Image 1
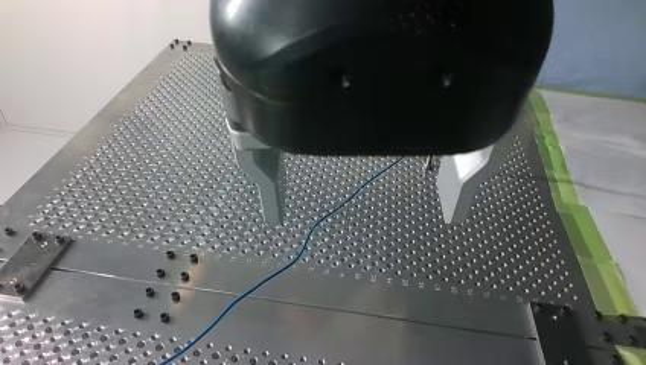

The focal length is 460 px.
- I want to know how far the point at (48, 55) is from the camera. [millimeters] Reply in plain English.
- Looking through the camera, the point at (48, 55) is about 1703 mm away.
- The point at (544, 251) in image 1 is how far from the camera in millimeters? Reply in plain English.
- The photo places the point at (544, 251) in image 1 at a depth of 639 mm.
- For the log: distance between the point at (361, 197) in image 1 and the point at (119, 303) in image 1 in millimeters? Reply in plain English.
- In the real scene, the point at (361, 197) in image 1 and the point at (119, 303) in image 1 are separated by 359 mm, point to point.
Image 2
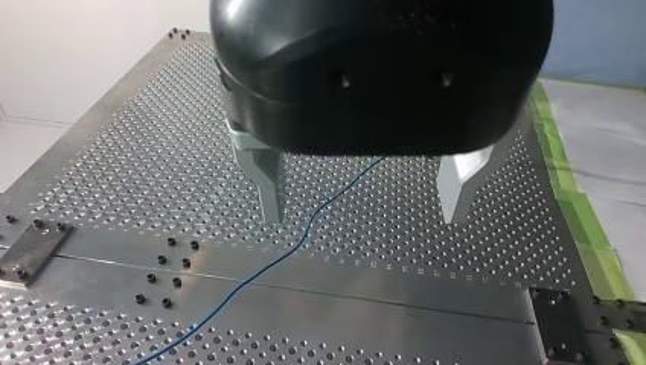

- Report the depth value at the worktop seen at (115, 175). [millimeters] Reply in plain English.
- In this image, the depth of the worktop seen at (115, 175) is roughly 683 mm.
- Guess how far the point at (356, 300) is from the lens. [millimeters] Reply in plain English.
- The point at (356, 300) has a depth from the camera of 540 mm.
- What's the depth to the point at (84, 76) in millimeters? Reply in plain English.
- Seen from the camera, the point at (84, 76) lies at a depth of 1761 mm.
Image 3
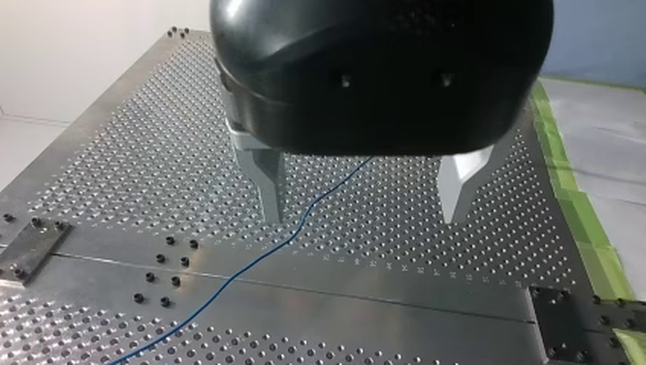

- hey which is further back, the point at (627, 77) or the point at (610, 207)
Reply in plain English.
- Measured from the camera, the farther of the point at (627, 77) and the point at (610, 207) is the point at (627, 77).
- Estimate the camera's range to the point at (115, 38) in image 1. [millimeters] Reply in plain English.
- Along the camera's viewing axis, the point at (115, 38) in image 1 is 1620 mm out.
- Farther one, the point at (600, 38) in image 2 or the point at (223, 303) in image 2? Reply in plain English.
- Given the point at (600, 38) in image 2 and the point at (223, 303) in image 2, the farther one from the lens is the point at (600, 38) in image 2.
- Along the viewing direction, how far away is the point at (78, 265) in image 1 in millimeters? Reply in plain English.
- The distance between the camera and the point at (78, 265) in image 1 comes out to 563 mm.
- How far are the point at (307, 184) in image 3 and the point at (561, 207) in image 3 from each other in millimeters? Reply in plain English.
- The estimated distance from the point at (561, 207) in image 3 to the point at (307, 184) in image 3 is 381 mm.
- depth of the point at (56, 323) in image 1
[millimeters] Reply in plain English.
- The distance from the camera to the point at (56, 323) in image 1 is 500 mm.
